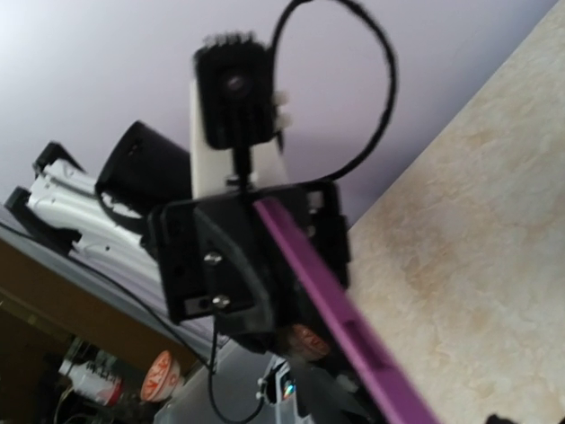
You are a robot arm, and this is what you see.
* **sensor-to-point (358, 204) distance:** 29 inches.
* **point (517, 175)–point (358, 204) distance:** 12 inches.
* **camera range to point (77, 260):** 29 inches.
